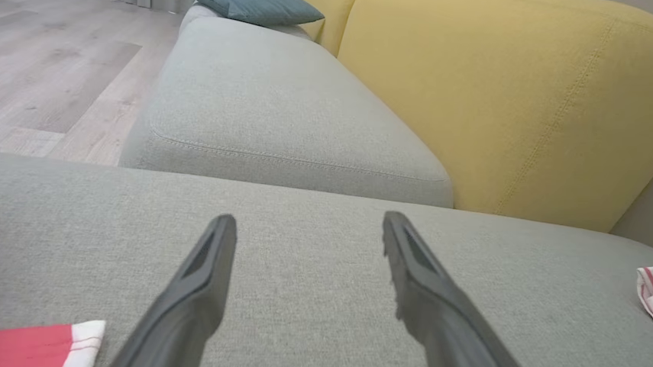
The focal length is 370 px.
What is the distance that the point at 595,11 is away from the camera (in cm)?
58.1

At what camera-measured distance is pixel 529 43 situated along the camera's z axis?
63.7 cm

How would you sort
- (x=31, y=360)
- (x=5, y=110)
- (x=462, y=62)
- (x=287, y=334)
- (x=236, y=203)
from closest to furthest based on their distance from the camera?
(x=31, y=360)
(x=287, y=334)
(x=236, y=203)
(x=462, y=62)
(x=5, y=110)

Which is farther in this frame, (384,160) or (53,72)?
(53,72)

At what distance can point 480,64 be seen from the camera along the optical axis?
0.73 metres

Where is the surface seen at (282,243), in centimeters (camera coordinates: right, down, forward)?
(-3.6, 5.0, 30.5)

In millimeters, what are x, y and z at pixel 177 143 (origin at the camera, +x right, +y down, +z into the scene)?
(-208, -56, 514)

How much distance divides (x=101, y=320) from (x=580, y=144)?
673mm

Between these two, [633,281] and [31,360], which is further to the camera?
[633,281]

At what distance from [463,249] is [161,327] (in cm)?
35.3

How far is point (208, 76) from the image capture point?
705mm

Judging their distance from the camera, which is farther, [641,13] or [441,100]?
[441,100]

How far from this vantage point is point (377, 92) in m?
1.13

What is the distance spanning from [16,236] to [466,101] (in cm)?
73.7

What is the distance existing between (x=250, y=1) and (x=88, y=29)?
1218 mm

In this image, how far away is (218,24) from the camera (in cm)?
120.4

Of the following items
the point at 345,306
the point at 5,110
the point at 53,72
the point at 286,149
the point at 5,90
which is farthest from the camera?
the point at 53,72

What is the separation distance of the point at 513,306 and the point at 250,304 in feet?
0.71

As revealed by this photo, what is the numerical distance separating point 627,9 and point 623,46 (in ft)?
0.28

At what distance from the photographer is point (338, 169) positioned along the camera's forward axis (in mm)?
589

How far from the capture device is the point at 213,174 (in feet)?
1.71

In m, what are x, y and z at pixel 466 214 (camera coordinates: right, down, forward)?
(0.180, 0.040, 0.490)

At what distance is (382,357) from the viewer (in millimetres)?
230
